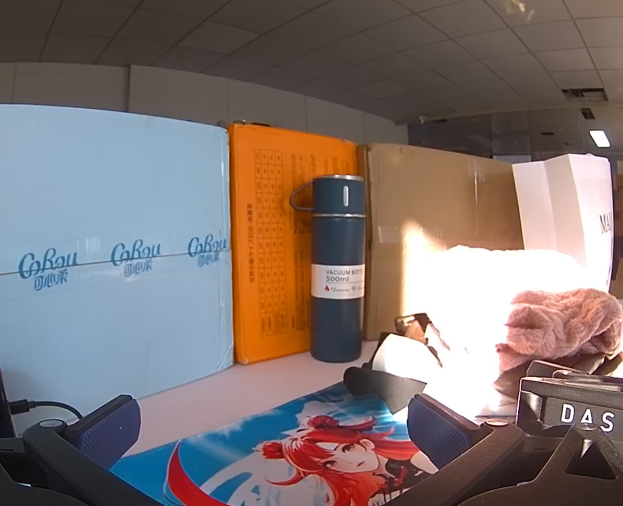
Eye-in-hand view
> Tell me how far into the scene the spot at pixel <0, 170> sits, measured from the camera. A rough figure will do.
247 mm
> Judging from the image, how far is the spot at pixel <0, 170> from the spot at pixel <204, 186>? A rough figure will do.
211 mm
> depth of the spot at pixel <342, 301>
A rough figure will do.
477 mm
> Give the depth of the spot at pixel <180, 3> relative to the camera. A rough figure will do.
2562 mm
